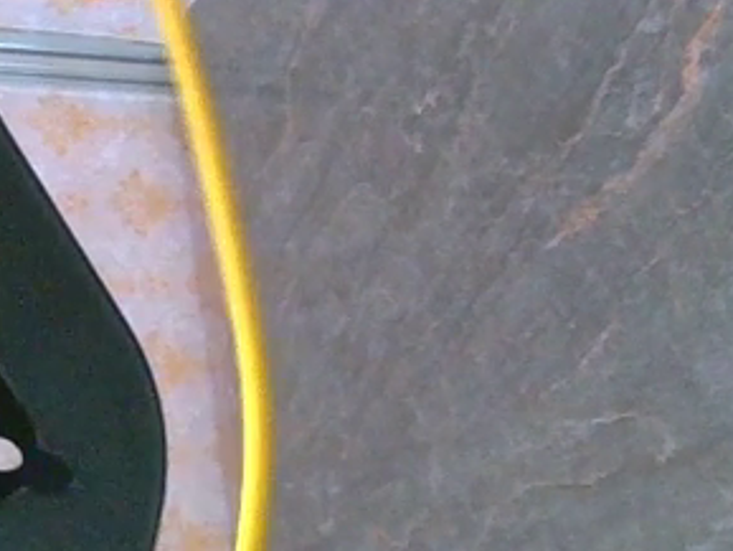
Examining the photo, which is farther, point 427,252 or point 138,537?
point 427,252

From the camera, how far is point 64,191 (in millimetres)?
797

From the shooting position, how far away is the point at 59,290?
181 millimetres

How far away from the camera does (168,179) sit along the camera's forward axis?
848mm

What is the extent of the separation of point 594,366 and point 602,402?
1.5cm

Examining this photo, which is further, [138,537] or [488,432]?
[488,432]

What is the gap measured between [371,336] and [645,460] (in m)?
0.207

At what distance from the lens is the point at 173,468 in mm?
776

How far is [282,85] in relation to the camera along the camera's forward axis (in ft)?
2.159

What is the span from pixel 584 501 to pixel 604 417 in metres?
0.039

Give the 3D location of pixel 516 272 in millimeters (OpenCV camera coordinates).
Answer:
(67, -1, 461)

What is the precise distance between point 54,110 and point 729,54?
0.598 metres

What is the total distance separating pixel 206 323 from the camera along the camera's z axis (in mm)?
827

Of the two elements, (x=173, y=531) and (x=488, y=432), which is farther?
(x=173, y=531)

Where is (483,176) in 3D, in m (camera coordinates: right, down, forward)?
(0.055, -0.047, 0.481)

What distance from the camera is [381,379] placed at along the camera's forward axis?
0.560 metres

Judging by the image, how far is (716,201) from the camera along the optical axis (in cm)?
36.7
